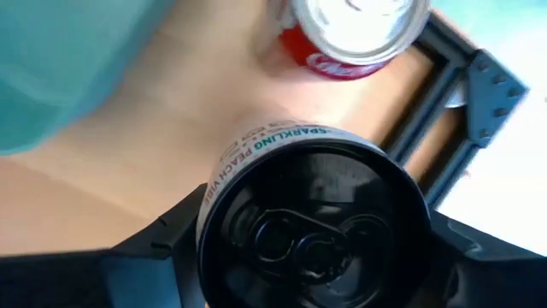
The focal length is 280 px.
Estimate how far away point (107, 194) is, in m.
0.23
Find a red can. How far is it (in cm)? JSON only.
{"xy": [343, 35], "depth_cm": 10.8}
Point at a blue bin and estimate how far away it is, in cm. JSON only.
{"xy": [73, 41], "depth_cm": 19.8}
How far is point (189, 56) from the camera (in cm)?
21.4
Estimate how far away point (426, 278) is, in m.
0.05
